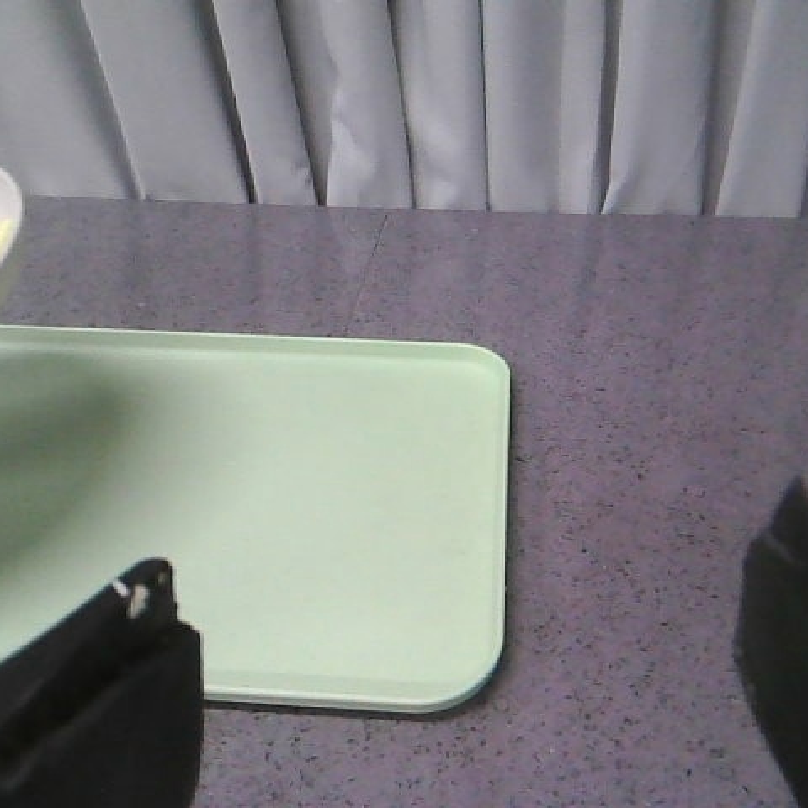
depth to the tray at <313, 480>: 17 inches
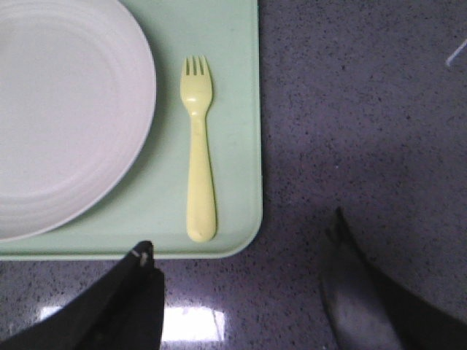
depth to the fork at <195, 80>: 12 inches
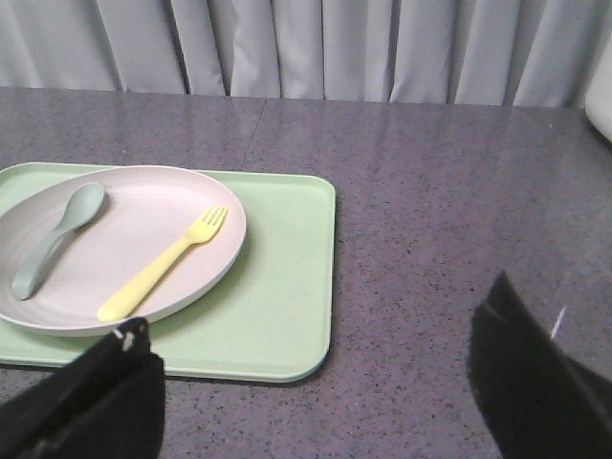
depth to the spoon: 19 inches
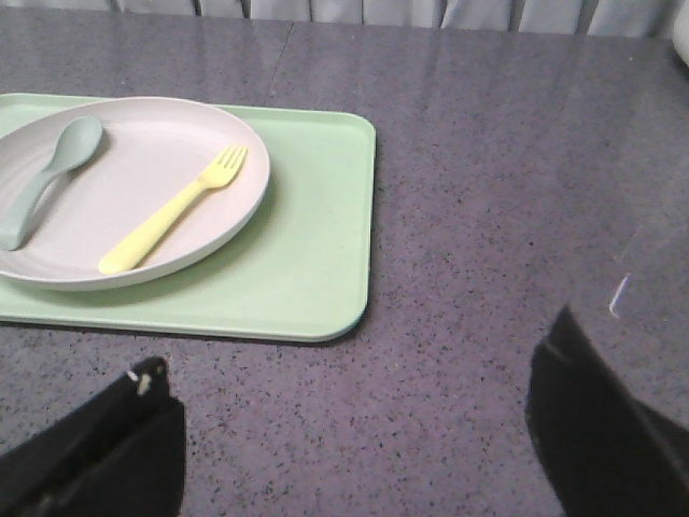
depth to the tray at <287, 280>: 14 inches
